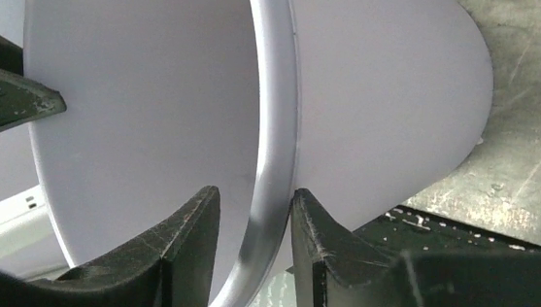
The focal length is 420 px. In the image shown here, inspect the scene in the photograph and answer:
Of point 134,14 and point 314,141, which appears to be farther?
point 134,14

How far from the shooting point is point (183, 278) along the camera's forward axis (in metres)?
0.08

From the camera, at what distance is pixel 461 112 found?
272 millimetres

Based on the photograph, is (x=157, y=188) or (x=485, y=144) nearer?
(x=157, y=188)

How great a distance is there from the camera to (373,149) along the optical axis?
0.609 ft

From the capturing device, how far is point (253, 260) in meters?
0.14

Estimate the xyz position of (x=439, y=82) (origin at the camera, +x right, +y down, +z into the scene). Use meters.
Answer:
(0.094, -0.040, 0.232)

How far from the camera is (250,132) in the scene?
0.32 m

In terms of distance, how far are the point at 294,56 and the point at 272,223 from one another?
54mm

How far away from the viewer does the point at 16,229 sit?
1.575ft

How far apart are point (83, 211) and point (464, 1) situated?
32.9 cm

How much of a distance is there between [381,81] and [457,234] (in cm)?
24.0

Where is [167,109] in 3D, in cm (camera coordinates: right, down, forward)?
(-7.5, -3.2, 30.5)

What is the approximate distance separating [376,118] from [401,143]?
0.04 m

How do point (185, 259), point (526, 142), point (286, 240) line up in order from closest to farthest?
point (185, 259)
point (286, 240)
point (526, 142)

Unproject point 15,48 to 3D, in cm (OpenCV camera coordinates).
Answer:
(-18.1, -7.5, 29.5)

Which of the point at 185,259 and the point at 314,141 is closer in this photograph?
the point at 185,259

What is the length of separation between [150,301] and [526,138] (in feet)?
1.10

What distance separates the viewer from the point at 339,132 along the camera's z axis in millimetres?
158

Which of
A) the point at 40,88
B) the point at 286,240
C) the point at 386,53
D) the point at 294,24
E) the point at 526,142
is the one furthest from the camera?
the point at 526,142

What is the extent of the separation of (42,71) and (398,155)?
0.766 feet

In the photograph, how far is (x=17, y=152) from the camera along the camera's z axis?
74.6cm

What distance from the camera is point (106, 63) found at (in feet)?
0.94
